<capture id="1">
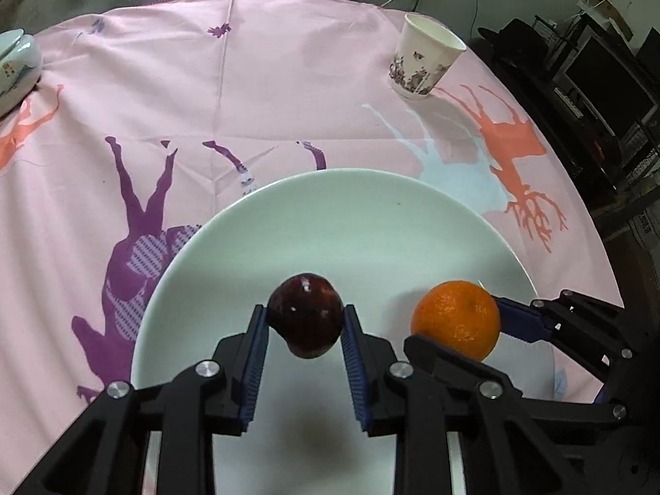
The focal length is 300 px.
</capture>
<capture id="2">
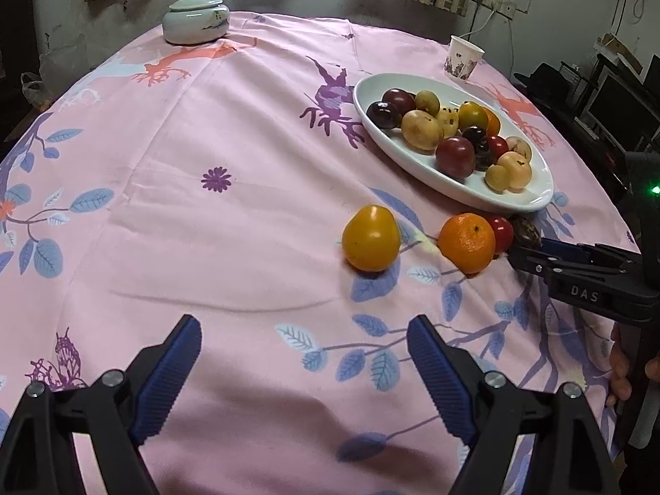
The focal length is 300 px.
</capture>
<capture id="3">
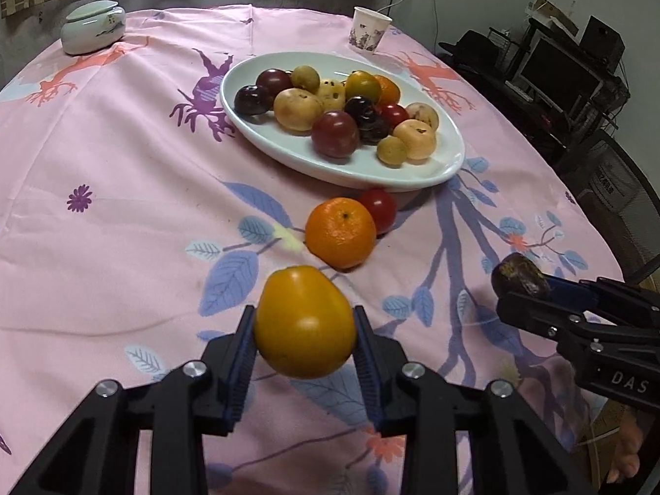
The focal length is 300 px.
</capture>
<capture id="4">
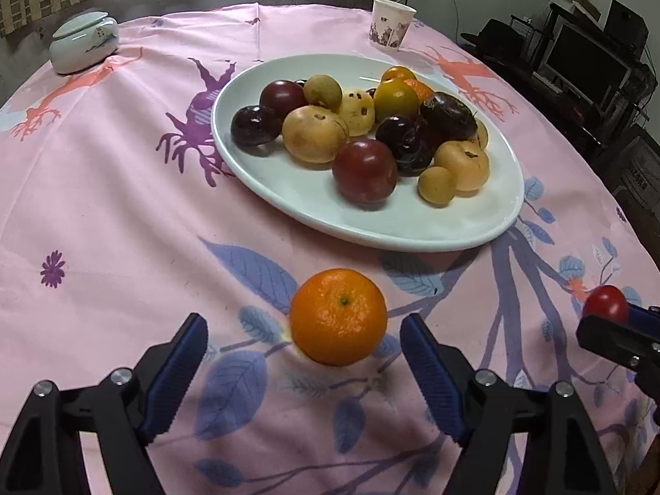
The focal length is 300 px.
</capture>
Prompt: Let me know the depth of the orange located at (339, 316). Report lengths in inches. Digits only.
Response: 4.8

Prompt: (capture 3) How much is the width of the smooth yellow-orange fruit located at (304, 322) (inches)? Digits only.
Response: 1.4

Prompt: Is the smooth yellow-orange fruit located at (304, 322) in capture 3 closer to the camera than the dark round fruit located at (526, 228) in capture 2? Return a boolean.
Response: True

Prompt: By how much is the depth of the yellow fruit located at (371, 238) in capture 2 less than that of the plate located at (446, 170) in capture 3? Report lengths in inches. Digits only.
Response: 2.5

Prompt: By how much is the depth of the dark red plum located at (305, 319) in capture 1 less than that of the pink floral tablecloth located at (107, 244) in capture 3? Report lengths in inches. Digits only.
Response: 2.6

